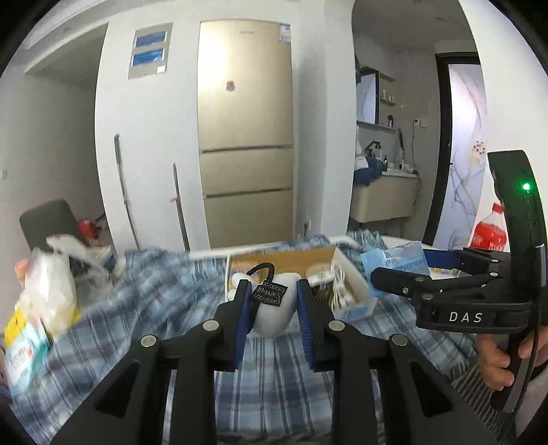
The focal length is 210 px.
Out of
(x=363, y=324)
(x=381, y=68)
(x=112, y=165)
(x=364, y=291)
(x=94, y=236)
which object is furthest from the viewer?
(x=94, y=236)

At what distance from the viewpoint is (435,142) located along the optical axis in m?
1.45

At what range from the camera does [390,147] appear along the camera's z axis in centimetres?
185.9

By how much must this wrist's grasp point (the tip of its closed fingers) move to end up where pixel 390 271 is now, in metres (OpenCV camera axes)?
(0.093, -0.002, 0.016)

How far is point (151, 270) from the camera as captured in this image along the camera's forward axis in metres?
0.39

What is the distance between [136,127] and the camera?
47.71 inches

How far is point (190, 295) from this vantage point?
0.35 m

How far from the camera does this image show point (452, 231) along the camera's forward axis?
1.45 metres

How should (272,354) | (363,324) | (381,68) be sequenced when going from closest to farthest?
(272,354) < (363,324) < (381,68)

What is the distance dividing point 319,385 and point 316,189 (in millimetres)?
1386

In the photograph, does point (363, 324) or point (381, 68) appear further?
point (381, 68)

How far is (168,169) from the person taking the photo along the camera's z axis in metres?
1.43

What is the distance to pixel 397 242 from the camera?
0.57m

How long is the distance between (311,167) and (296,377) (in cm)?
147.2

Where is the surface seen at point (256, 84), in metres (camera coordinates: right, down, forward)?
(-0.095, -0.784, 0.925)

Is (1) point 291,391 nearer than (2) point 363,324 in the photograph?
Yes

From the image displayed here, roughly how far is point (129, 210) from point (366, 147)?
86.84 inches

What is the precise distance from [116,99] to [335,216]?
1964 millimetres

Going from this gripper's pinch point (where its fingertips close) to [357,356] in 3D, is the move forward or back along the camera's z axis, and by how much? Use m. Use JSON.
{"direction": "back", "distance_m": 0.074}

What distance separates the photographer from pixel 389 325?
0.959ft

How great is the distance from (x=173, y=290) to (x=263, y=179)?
905 millimetres

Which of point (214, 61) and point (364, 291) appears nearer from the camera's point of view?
point (364, 291)

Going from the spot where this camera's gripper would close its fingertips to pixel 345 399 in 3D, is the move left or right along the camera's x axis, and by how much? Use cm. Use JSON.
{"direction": "right", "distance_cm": 2.0}

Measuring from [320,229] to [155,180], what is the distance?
132.4 centimetres

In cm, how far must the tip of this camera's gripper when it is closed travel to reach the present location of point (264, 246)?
42.9

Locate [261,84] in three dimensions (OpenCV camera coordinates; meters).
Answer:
(-0.067, -0.790, 0.934)

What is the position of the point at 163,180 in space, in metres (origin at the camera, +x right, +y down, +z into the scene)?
(-0.855, -0.395, 1.447)
